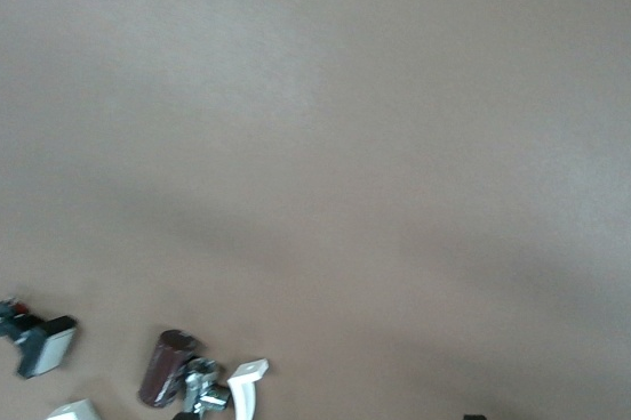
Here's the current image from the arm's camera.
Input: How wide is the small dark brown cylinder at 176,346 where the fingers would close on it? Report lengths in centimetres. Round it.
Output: about 3 cm
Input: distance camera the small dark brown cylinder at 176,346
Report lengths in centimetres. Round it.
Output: about 36 cm
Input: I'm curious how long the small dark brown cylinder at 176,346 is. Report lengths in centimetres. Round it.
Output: about 6 cm
